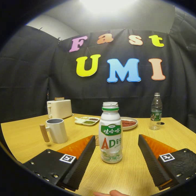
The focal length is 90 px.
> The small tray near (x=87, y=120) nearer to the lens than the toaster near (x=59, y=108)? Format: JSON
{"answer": true}
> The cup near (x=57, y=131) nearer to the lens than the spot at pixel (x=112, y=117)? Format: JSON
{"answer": false}
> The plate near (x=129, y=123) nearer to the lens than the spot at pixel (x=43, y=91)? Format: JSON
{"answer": true}
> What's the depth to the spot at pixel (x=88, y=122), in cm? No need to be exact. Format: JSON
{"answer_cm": 56}
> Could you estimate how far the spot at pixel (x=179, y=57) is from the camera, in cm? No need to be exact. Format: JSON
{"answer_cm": 56}
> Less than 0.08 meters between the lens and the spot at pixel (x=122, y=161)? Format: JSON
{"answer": false}
